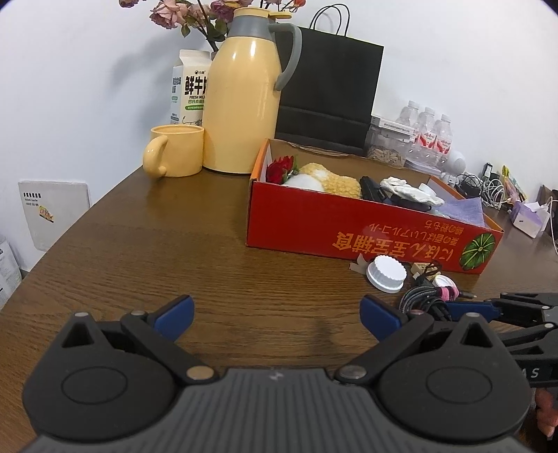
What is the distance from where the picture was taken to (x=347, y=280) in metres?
0.241

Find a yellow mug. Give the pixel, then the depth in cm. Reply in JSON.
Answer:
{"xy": [175, 151], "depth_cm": 38.3}

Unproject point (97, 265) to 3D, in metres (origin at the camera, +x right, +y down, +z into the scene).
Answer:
(-0.169, 0.031, 0.200)

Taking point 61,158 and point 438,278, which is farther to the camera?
point 61,158

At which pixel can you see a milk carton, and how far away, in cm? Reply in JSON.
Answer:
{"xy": [190, 90], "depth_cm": 44.3}

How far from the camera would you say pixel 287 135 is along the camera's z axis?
566 millimetres

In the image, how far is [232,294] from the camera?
8.08 inches

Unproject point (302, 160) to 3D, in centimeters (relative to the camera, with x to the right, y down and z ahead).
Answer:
(4.2, -12.5, 44.0)

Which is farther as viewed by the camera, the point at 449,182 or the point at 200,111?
the point at 449,182

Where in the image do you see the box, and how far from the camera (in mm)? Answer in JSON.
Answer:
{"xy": [349, 227], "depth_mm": 247}

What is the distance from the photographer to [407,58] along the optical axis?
0.555 metres

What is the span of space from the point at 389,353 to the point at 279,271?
0.175m

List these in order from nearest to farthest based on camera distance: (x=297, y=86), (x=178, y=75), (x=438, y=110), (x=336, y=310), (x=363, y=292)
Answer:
1. (x=336, y=310)
2. (x=363, y=292)
3. (x=178, y=75)
4. (x=297, y=86)
5. (x=438, y=110)

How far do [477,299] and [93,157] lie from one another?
0.980 m

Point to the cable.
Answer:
(419, 300)

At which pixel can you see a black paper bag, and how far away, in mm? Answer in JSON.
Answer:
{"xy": [327, 93], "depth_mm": 522}

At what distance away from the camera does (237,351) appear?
15.9cm

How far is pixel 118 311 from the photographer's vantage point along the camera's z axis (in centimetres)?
16.5

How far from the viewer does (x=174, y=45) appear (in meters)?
0.523

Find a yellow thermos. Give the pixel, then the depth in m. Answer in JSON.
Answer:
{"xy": [240, 105], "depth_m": 0.393}

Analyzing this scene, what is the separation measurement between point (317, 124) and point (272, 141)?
0.189 metres

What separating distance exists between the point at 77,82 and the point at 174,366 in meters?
0.904

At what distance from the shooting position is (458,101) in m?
0.609
